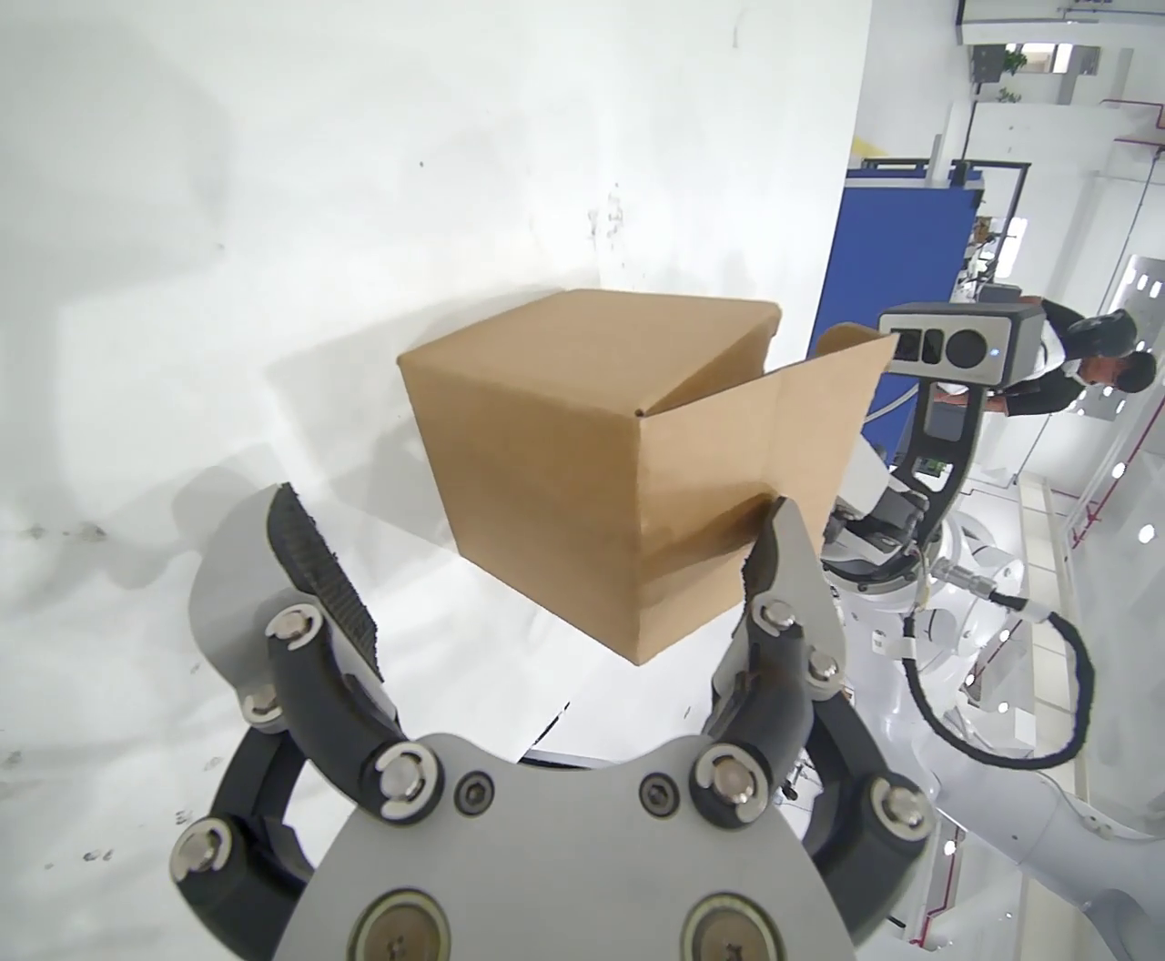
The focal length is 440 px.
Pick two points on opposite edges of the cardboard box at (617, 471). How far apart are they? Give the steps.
True size ~ 14.2 cm
Edge pixels: (452, 531), (877, 379)
Size in the image = sqrt((877 - 452)**2 + (531 - 379)**2) = 451 px
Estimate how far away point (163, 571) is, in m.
0.09
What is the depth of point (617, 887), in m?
0.05
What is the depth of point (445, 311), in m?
0.13
